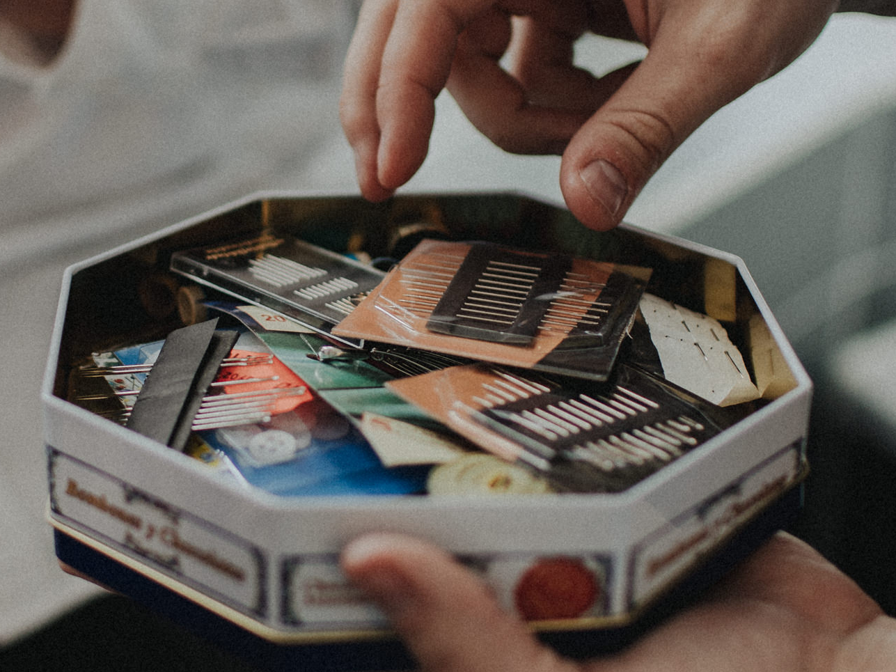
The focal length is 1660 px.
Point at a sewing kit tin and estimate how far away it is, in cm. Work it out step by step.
Pixel: (501, 537)
Edges: (50, 462), (802, 455)
Span in pixels = sqrt((802 - 50)^2 + (462 - 455)^2) = 752 px
Real span: about 17.4 cm
Distance = focal length * real span / span in pixels = 1660 * 17.4 / 752 = 38.4 cm
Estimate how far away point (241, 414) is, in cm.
39.8
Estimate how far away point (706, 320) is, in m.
0.439
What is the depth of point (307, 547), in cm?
36.3
